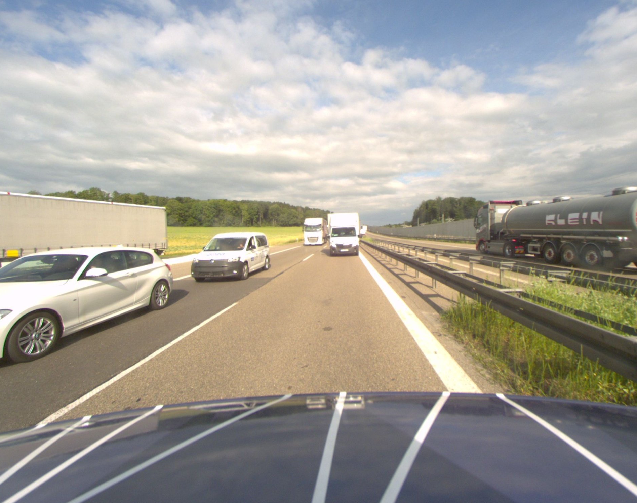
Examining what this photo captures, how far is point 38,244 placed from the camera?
55.8 ft

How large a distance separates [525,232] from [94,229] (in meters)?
25.6

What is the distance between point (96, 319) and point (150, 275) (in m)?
1.56

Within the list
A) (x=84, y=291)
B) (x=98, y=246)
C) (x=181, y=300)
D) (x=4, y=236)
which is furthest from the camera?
(x=98, y=246)

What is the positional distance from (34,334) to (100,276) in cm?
139

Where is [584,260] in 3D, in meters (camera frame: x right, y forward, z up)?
(11.56, 12.37, -0.41)

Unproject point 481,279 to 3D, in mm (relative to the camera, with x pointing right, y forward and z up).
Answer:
(5707, 10217, -977)

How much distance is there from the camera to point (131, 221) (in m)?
21.8

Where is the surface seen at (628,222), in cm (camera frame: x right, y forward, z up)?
(1149, 1033, 105)

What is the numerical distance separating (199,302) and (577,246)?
15.1 meters

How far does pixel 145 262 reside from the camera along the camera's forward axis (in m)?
6.89

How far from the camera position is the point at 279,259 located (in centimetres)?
2117

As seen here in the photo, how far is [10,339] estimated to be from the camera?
13.4 ft

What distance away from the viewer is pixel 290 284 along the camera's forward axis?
1049 centimetres

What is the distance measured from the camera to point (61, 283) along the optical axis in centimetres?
613

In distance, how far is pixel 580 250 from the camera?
12547 mm

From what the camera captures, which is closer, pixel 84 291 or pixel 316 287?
pixel 84 291

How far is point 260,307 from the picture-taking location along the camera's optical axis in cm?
739

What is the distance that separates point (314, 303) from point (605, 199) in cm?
1327

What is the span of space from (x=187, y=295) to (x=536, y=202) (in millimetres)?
20830

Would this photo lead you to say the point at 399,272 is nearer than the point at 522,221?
Yes

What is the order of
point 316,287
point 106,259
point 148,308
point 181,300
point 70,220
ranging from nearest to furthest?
point 106,259 < point 148,308 < point 181,300 < point 316,287 < point 70,220

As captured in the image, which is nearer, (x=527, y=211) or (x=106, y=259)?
(x=106, y=259)
